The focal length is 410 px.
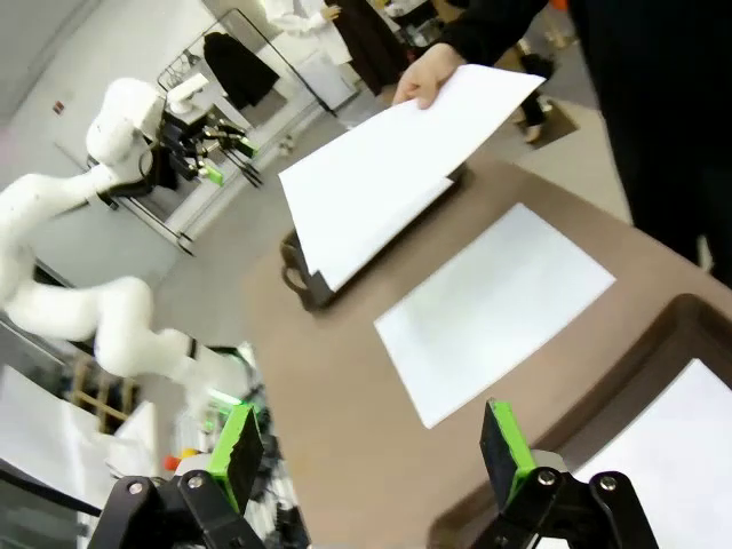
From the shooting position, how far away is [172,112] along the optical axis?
60.8cm

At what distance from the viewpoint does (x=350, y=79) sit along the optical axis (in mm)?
4010

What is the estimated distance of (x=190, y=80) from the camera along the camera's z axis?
584 millimetres

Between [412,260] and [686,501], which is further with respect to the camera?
[412,260]

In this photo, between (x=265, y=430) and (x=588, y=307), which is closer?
(x=588, y=307)

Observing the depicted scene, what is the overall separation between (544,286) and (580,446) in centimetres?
21.3

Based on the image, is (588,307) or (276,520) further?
(276,520)

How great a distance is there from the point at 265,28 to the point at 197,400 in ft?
12.871

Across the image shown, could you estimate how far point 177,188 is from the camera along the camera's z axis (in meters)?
4.329

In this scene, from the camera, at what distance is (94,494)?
2.707ft

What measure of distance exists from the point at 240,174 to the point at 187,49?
1571 millimetres

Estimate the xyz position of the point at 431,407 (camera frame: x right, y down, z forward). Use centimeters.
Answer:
(8.0, 15.2, 50.3)

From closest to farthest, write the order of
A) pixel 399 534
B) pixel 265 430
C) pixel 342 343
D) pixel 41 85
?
1. pixel 399 534
2. pixel 342 343
3. pixel 265 430
4. pixel 41 85

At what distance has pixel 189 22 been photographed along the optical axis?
10.606 feet

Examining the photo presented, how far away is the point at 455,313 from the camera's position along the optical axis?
1.846ft

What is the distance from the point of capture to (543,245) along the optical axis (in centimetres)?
53.2

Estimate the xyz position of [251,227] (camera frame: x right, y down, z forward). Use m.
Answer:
(-1.088, -0.561, 3.708)

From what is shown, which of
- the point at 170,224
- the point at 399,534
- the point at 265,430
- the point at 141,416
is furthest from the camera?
the point at 170,224

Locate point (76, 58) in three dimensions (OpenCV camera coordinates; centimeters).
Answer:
(-301.2, -235.7, 299.6)

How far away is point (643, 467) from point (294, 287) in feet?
2.179

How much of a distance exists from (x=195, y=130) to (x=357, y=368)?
492mm

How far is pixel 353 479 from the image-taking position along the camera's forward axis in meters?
0.509

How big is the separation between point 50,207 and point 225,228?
11.890 feet
